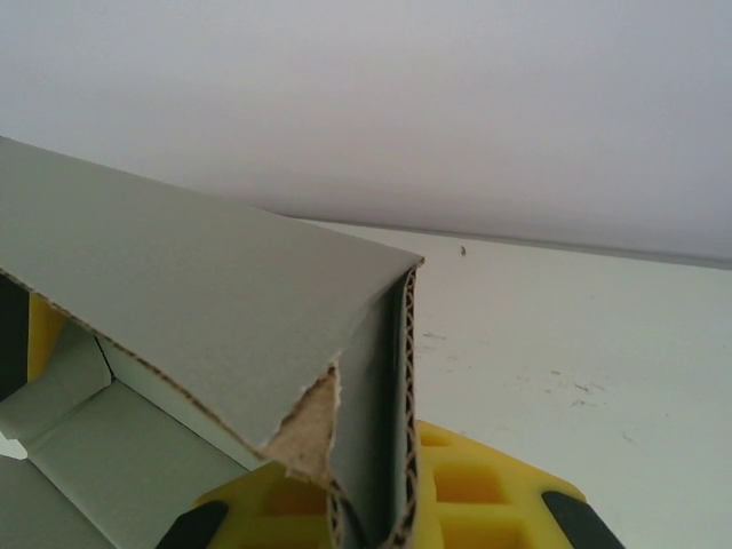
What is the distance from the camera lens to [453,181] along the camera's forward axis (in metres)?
0.484

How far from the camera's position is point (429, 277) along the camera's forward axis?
0.488m

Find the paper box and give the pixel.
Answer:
[183, 286]

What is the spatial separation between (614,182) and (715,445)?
0.831 feet

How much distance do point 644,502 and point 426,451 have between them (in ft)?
1.222

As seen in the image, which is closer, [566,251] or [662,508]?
[662,508]

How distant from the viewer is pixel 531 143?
43.1 centimetres

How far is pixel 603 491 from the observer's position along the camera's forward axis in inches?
13.82

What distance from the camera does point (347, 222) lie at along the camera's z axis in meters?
0.562

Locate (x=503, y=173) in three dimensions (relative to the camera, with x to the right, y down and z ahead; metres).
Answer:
(0.141, -0.105, 0.465)

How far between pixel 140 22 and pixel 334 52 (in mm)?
179

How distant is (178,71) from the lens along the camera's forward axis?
1.420 ft

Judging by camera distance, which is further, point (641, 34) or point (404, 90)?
point (404, 90)

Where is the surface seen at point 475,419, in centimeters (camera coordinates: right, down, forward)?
(9.3, 12.7, 38.9)

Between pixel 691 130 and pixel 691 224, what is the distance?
0.127 metres

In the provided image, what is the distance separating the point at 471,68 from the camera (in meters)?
0.383

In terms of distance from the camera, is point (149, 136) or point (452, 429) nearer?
point (452, 429)

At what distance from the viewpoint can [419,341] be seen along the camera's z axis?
0.438 meters
